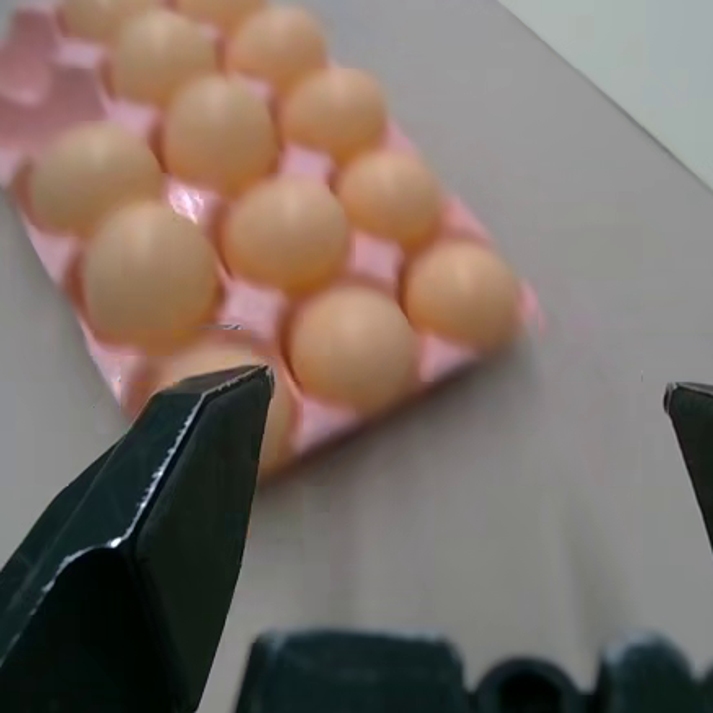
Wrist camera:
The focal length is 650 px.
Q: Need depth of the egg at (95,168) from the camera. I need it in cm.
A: The egg at (95,168) is at a depth of 19.9 cm.
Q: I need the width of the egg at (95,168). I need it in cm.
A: The real width of the egg at (95,168) is roughly 4.1 cm.
